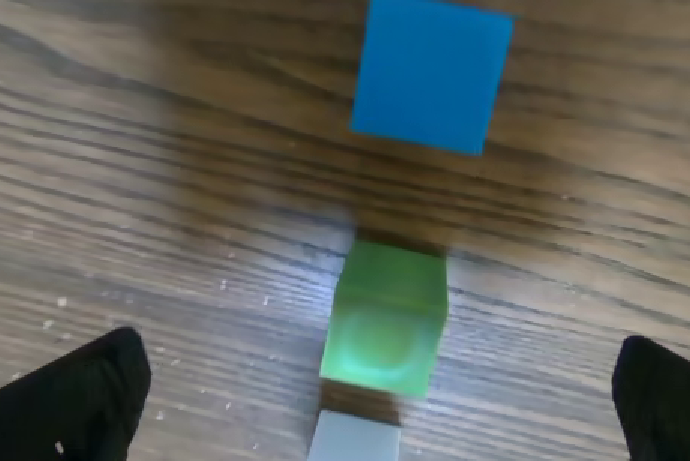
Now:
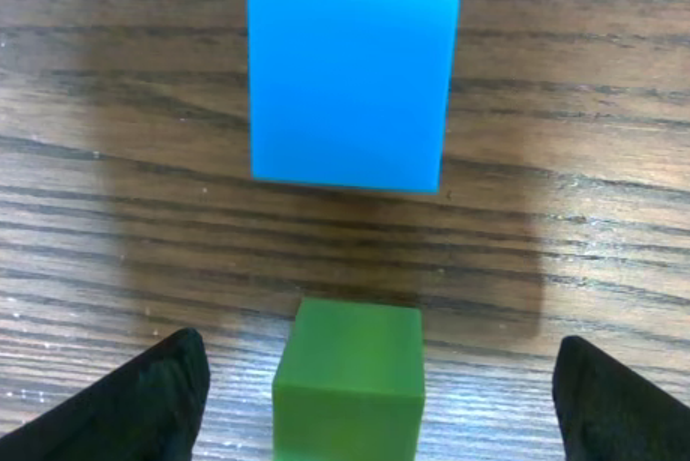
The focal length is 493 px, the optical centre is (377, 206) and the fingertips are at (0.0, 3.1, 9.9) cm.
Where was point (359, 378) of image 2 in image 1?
[400, 297]
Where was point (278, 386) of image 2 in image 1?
[341, 295]
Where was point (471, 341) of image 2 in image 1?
[482, 291]
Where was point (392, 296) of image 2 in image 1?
[425, 246]
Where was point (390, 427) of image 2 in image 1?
[419, 334]
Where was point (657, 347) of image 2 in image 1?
[630, 314]
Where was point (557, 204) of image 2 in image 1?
[563, 187]
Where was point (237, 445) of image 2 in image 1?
[280, 359]
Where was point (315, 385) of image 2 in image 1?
[368, 296]
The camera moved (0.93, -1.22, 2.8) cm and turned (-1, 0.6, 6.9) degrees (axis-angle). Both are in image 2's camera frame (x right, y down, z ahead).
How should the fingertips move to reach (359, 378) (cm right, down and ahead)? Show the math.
Match in image 1: (400, 297)
Lens distortion: small
Corrected for the turn = (400, 297) rotated by (1, -0.6, -6.9) degrees = (405, 285)
Disparity in y = 285 - 378 = -93 px
Pixels from centre = 285 - 206 = 79 px
Depth = (focal length * move down - pixels from centre * move ahead) / disparity = (493 * (-1.22) - 79 * 2.8) / (-93) = (-601.46 - 221.2) / (-93) = -822.66 / (-93) = 8.8 cm
Right of the camera = (x - centre x) * depth / focal length = (359 - 377) * 8.8 / 493 = -0.3 cm
Down from the camera = (y - centre y) * depth / focal length = (378 - 206) * 8.8 / 493 = 3.1 cm
From the fingertips = (right, down, depth) - fingertips = (-0.3, 3.1, 8.8) - (0.0, 3.1, 9.9) = (-0.3, 0.0, -1.1) cm
Between the fingers? yes
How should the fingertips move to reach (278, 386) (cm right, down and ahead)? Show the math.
Match in image 1: (341, 295)
Lens distortion: small
Corrected for the turn = (341, 295) rotated by (1, -0.6, -6.9) degrees = (346, 290)
Disparity in y = 290 - 386 = -96 px
Pixels from centre = 290 - 206 = 84 px
Depth = (focal length * move down - pixels from centre * move ahead) / disparity = (493 * (-1.22) - 84 * 2.8) / (-96) = (-601.46 - 235.2) / (-96) = -836.66 / (-96) = 8.7 cm
Right of the camera = (x - centre x) * depth / focal length = (278 - 377) * 8.7 / 493 = -1.7 cm
Down from the camera = (y - centre y) * depth / focal length = (386 - 206) * 8.7 / 493 = 3.2 cm
From the fingertips = (right, down, depth) - fingertips = (-1.7, 3.2, 8.7) - (0.0, 3.1, 9.9) = (-1.7, 0.1, -1.2) cm
Between the fingers? yes
